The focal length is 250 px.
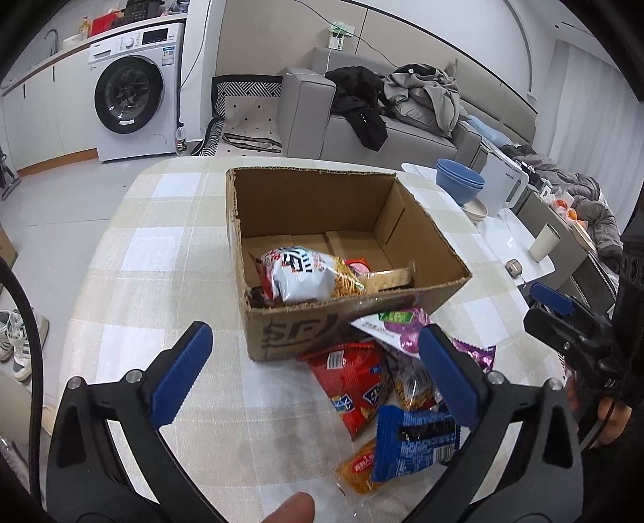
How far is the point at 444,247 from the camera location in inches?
11.21

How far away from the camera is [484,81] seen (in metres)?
2.001

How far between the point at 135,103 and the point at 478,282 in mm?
2063

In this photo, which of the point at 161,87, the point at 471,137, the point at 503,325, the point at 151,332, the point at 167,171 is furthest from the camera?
the point at 471,137

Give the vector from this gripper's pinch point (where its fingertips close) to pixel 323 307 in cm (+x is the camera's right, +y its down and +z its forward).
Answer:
(0.6, 0.7, 5.6)

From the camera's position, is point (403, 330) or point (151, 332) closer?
point (403, 330)

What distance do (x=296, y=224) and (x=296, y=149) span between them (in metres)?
1.161

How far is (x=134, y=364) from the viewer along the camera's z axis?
8.36 inches

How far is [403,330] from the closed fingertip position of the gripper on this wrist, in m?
0.094

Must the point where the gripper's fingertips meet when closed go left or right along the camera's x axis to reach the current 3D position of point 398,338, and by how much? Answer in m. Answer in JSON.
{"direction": "right", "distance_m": 0.064}

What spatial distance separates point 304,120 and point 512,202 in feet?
3.957

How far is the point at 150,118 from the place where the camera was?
4.134 ft

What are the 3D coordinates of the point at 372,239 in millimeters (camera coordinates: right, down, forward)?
(99, -24, 425)

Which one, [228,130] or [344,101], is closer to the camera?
[344,101]

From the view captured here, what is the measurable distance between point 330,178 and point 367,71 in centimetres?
174.8

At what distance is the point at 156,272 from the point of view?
12.10 inches

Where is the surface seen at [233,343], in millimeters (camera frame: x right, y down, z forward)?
(-98, 107, 270)

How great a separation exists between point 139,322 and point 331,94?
1429mm

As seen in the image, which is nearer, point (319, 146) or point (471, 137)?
point (319, 146)

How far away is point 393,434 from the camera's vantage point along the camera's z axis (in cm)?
16.6

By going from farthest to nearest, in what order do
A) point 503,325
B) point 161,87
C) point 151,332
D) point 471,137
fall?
point 471,137, point 161,87, point 503,325, point 151,332

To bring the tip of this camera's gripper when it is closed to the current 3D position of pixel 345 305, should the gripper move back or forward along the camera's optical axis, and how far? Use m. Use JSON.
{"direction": "forward", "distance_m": 0.064}

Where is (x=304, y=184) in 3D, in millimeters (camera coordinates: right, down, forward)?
(-15, -93, 323)

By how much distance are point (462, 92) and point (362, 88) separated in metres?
1.706

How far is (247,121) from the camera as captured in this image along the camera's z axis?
2.100m

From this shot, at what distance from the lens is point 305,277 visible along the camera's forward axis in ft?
0.732

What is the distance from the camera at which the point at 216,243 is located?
370mm
